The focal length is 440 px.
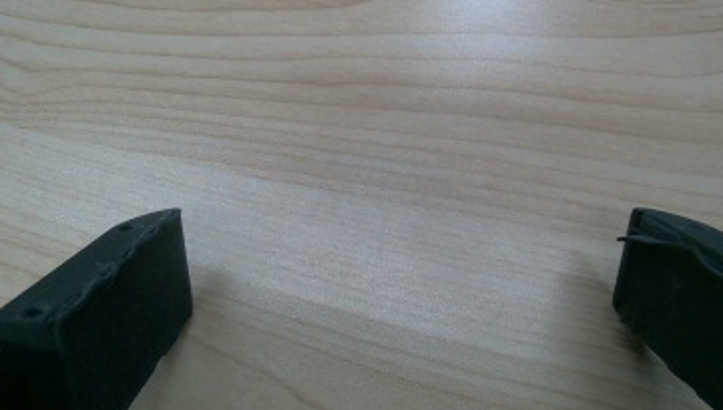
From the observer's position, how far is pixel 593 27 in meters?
0.135

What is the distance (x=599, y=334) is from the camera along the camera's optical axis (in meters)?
0.095

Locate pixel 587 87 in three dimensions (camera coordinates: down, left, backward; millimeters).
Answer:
(-34, -65, -124)

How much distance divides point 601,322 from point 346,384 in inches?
2.27

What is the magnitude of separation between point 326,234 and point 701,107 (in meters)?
0.112

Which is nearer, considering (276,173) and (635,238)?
(635,238)

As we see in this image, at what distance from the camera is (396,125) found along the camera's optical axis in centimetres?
11.9

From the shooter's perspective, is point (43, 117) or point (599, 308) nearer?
point (599, 308)

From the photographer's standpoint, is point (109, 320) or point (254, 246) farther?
point (254, 246)

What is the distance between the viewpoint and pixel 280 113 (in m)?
0.120

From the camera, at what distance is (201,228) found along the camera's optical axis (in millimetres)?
106

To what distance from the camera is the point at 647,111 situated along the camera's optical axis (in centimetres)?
12.1

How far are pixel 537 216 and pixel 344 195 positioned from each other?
48 millimetres

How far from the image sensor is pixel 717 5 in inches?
5.47

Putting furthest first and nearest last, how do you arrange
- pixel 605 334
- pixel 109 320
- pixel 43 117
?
pixel 43 117, pixel 605 334, pixel 109 320

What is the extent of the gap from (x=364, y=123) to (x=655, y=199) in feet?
0.253

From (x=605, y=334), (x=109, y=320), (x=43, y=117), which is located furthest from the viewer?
(x=43, y=117)

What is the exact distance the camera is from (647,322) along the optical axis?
0.077m

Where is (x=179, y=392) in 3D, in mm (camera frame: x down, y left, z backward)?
(38, 37, -90)

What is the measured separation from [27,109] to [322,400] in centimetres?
11.3

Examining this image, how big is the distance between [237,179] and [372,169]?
34mm

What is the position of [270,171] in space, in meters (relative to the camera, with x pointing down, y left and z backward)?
(-0.009, 0.024, -0.113)

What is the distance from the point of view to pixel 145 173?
0.112 m
